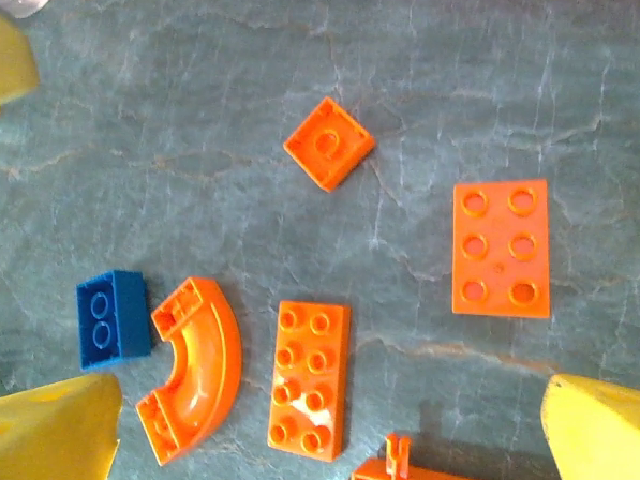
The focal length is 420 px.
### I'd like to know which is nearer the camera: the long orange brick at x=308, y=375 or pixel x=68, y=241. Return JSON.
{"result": "long orange brick at x=308, y=375"}

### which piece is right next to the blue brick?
the curved orange piece

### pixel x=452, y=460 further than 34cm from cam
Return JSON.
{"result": false}

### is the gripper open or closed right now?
open

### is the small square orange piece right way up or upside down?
It's upside down, with its hollow underside showing.

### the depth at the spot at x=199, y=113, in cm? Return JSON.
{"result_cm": 25.1}

